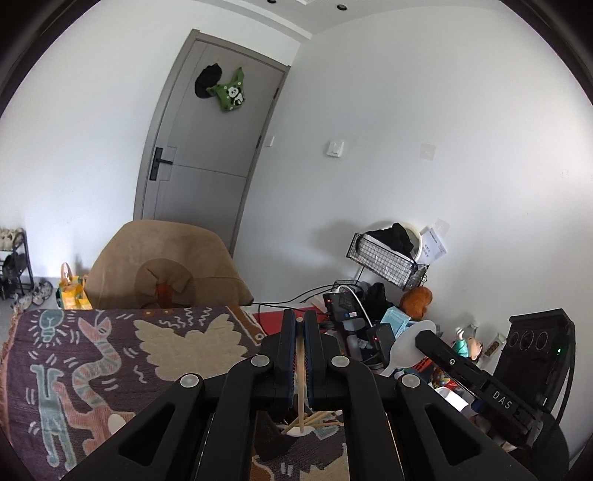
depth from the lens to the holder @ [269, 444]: Approx. 243 mm
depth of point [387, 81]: Approx. 788 mm
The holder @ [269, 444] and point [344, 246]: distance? Approx. 866 mm
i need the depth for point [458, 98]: Approx. 551 mm
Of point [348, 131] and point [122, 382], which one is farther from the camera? Point [348, 131]
